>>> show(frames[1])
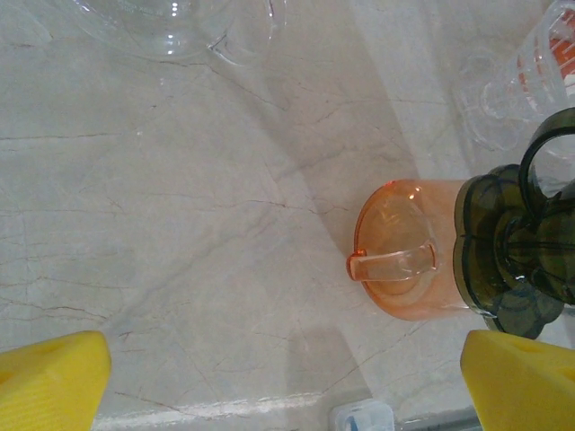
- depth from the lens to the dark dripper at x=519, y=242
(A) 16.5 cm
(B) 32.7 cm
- A
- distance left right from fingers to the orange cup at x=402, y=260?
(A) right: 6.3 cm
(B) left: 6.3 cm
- A
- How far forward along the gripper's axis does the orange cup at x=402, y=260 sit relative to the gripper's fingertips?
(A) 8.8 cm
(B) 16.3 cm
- A
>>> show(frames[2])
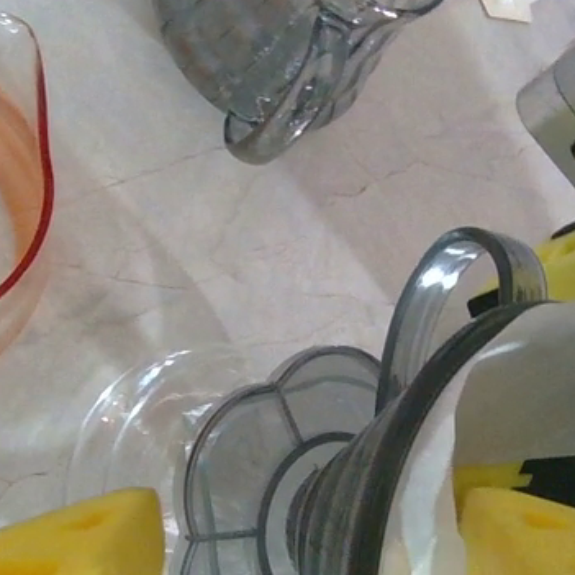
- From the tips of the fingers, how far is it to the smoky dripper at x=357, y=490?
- 1.3 cm
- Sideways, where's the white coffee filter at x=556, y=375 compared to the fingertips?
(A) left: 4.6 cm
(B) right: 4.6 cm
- B
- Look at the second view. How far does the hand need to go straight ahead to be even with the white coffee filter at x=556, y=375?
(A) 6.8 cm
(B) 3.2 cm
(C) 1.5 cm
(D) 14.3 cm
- B
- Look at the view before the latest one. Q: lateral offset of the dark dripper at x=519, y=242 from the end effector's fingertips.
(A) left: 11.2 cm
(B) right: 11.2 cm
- B
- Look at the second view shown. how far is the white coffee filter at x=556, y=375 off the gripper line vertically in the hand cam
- up: 0.3 cm
